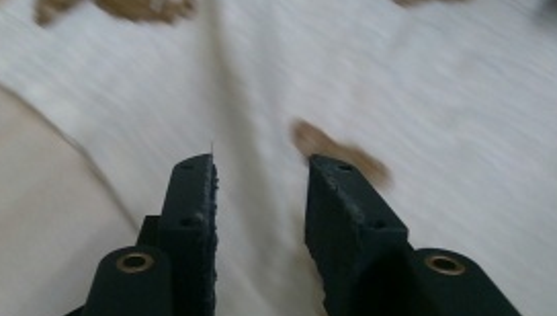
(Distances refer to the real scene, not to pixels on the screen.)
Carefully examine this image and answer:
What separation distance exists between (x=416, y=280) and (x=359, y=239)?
1.1 cm

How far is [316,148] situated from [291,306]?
6.0cm

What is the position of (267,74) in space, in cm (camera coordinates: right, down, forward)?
(-0.5, -3.5, 18.7)

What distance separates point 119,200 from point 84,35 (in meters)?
0.078

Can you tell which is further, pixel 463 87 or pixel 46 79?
pixel 463 87

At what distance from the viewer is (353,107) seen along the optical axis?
186 mm

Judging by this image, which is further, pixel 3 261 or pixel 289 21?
pixel 289 21

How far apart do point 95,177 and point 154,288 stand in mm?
104

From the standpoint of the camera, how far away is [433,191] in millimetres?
174

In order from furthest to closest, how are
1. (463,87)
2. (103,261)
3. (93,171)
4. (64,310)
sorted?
(463,87)
(93,171)
(64,310)
(103,261)

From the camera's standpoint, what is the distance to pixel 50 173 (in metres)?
0.151

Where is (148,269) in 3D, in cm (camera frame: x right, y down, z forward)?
(-2.0, 1.7, 6.7)

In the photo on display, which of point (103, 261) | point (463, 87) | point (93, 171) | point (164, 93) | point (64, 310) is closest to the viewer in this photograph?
point (103, 261)

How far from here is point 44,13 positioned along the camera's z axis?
0.605 feet

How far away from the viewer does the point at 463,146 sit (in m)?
0.186

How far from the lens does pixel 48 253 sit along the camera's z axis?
0.139 metres

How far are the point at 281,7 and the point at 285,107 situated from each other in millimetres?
55

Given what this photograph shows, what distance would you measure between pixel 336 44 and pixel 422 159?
0.063 meters

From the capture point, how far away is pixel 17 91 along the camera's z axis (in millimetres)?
164

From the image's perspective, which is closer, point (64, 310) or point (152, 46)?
point (64, 310)

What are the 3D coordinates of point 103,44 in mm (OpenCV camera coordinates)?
(-74, -48, 182)

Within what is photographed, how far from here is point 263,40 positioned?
19.6 cm

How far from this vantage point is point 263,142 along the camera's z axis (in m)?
0.171
